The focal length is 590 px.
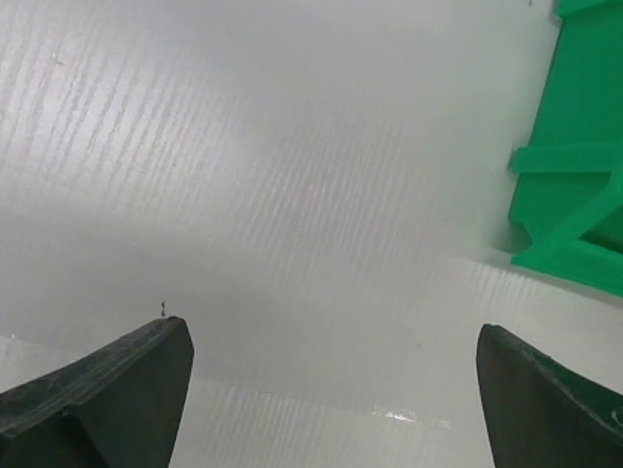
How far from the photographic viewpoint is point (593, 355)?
0.354 meters

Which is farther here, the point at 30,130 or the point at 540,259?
the point at 540,259

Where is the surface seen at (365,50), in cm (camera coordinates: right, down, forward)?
(2.6, -8.7, 28.2)

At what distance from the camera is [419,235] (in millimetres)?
301

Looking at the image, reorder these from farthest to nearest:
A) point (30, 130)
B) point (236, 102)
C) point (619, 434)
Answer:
point (236, 102), point (30, 130), point (619, 434)

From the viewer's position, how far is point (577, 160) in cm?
27.2

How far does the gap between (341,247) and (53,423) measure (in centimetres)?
20.9

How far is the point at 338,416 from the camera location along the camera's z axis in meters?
0.292

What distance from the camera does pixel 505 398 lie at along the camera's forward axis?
0.115m

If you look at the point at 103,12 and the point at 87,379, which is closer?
the point at 87,379

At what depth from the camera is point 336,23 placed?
0.276 m

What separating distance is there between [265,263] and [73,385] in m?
0.174

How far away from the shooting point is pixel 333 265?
0.933 feet

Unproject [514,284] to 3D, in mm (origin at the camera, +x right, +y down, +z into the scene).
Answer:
(116, 29, 327)

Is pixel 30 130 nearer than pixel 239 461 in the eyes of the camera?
Yes

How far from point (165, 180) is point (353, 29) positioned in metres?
0.113

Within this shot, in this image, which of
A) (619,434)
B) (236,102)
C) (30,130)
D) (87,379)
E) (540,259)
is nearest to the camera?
(619,434)

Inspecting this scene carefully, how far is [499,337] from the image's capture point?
0.125 metres

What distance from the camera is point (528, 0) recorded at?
1.033ft

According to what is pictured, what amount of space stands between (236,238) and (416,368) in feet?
0.394

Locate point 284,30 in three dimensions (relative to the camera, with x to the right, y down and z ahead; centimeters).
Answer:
(-1.2, -9.0, 26.7)

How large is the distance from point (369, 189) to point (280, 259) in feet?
0.186

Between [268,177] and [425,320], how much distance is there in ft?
0.371
